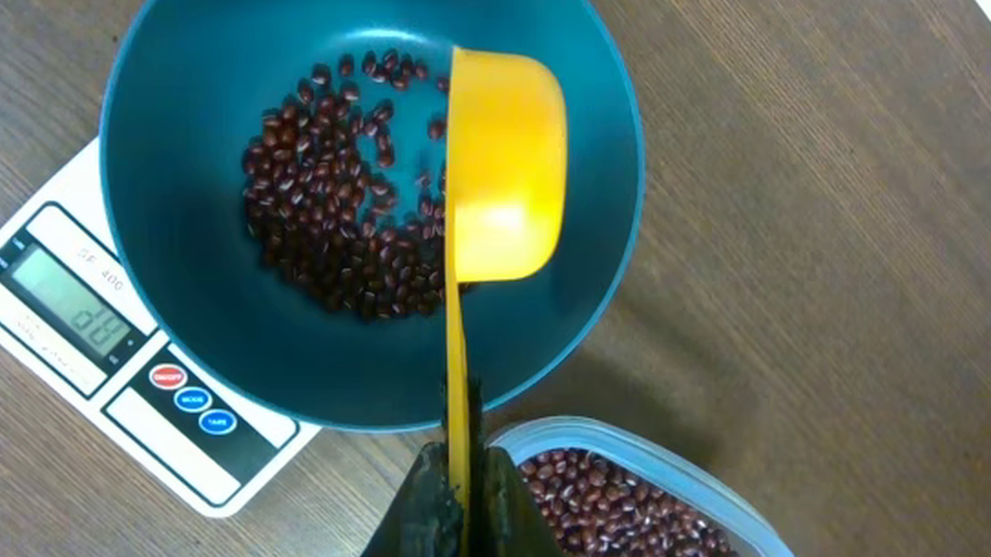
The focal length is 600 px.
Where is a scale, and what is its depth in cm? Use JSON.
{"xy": [42, 289], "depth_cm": 24.5}
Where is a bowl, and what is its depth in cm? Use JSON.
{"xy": [278, 0], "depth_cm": 20.7}
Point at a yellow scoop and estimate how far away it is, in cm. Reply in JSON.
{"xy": [508, 115], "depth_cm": 14.4}
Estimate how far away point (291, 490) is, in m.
0.282
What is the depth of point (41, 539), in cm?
26.5
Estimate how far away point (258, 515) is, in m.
0.280
